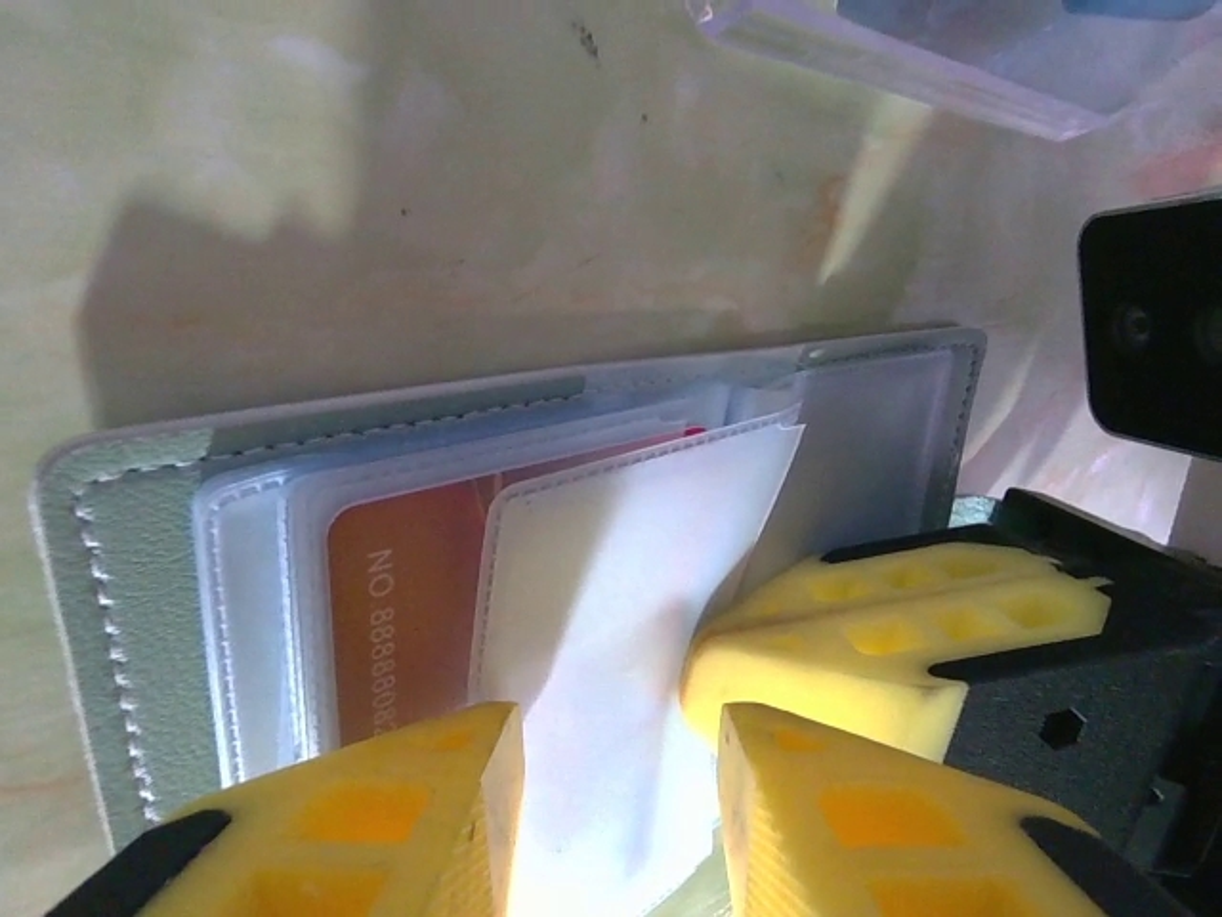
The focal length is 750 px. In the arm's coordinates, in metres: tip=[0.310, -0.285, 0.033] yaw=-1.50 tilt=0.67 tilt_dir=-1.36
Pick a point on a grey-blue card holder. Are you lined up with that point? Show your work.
Grey-blue card holder: at (113, 574)
Spot straight below the gripper: (571, 649)
Offset right in the image ≈ -0.048 m
Offset up in the image ≈ 0.025 m
Image right, in the arm's axes = (cos(yaw), sin(yaw)) = (cos(-1.50), sin(-1.50)) = (0.071, -0.997)
Image up, in the arm's axes = (-sin(yaw), cos(yaw)) = (0.997, 0.071)
Move = offset right × image right + offset up × image up = -0.048 × (0.071, -0.997) + 0.025 × (0.997, 0.071) = (0.022, 0.050) m
New position = tip + move = (0.310, -0.285) + (0.022, 0.050) = (0.332, -0.235) m
Distance to move = √(0.022² + 0.050²) = 0.055 m
Lined up (within 0.02 m)? 0.055 ≥ 0.02, so no
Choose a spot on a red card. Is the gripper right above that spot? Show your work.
Red card: at (400, 612)
Spot straight below the gripper: (571, 649)
Offset right in the image ≈ -0.024 m
Offset up in the image ≈ 0.017 m
Image right, in the arm's axes = (cos(yaw), sin(yaw)) = (cos(-1.50), sin(-1.50)) = (0.071, -0.997)
Image up, in the arm's axes = (-sin(yaw), cos(yaw)) = (0.997, 0.071)
Move = offset right × image right + offset up × image up = -0.024 × (0.071, -0.997) + 0.017 × (0.997, 0.071) = (0.015, 0.025) m
New position = tip + move = (0.310, -0.285) + (0.015, 0.025) = (0.325, -0.260) m
Distance to move = √(0.015² + 0.025²) = 0.029 m
Lined up (within 0.02 m)? 0.029 ≥ 0.02, so no
